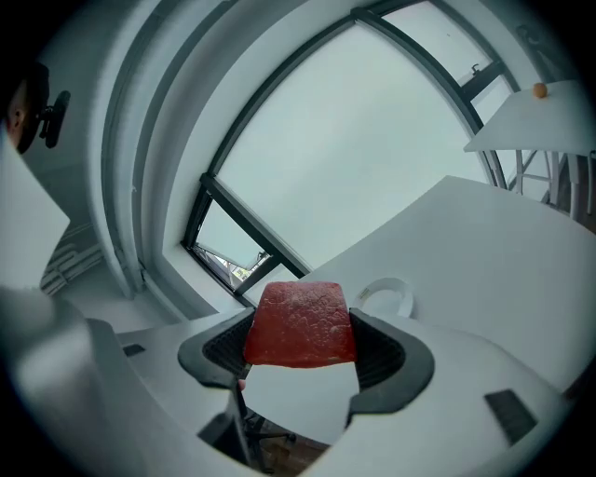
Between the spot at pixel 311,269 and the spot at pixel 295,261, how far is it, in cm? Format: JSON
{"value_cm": 16.3}

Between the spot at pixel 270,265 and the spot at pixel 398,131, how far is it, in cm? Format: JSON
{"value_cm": 124.4}

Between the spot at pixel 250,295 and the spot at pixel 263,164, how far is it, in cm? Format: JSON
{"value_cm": 135.3}

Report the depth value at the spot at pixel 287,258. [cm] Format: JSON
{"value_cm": 103.4}

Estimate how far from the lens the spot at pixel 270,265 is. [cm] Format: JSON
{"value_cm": 111.4}

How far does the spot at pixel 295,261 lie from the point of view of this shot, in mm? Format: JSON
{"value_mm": 1073}

